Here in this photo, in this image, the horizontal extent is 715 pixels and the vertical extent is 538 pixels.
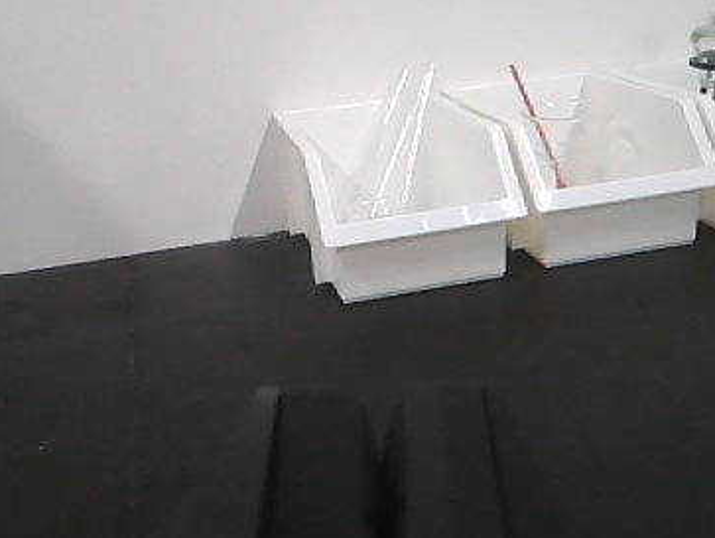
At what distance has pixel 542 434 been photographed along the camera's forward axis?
51.8cm

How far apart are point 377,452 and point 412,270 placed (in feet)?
2.008

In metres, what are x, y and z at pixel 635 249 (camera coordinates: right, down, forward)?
(0.217, -0.016, 0.756)

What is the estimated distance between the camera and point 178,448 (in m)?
0.544

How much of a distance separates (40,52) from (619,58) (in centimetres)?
53.3

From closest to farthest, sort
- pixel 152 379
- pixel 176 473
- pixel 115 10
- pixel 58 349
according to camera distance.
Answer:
pixel 176 473
pixel 152 379
pixel 58 349
pixel 115 10

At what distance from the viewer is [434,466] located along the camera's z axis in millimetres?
99

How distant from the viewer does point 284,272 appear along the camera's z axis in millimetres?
796

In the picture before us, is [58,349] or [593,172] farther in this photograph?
[593,172]

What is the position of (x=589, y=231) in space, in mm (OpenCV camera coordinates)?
(177, -29, 737)

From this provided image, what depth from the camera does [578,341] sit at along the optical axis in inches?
24.34

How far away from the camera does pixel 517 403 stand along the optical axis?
1.806ft

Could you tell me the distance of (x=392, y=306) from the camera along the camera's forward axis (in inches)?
27.67

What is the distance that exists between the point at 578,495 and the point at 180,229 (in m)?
0.516

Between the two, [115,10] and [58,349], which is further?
[115,10]

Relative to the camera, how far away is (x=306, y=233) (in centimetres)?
82.7

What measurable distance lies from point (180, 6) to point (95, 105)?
0.366 feet

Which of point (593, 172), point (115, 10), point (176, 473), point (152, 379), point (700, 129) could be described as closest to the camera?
point (176, 473)

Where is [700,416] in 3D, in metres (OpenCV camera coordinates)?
(0.181, 0.078, 0.519)

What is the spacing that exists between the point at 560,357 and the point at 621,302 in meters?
0.096

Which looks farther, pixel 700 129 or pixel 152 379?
pixel 700 129

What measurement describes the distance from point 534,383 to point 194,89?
433 millimetres

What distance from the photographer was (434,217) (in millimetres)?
692
